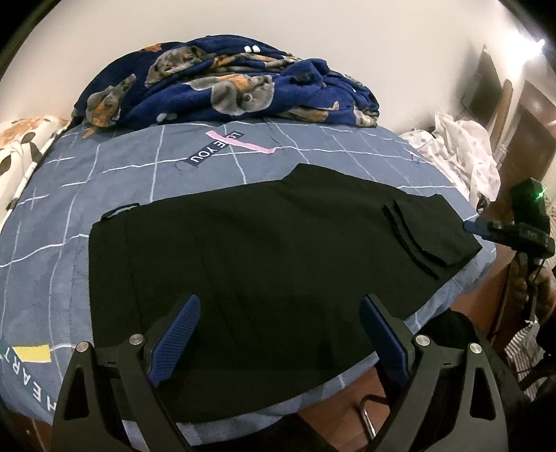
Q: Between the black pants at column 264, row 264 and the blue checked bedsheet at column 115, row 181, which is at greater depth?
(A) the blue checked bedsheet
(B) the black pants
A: A
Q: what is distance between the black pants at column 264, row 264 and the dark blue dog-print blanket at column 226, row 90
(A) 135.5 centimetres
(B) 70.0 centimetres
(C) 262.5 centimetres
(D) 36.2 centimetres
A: D
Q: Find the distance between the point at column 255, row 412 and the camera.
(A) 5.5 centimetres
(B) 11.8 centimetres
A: B
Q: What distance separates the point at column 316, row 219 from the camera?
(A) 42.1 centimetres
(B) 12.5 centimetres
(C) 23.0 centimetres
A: C
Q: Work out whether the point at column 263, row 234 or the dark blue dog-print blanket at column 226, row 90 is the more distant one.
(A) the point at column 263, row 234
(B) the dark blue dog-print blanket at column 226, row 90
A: B
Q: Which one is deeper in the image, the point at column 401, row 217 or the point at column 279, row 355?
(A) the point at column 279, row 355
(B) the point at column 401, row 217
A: B
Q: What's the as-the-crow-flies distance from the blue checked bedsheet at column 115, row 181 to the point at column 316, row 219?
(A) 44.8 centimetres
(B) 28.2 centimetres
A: B
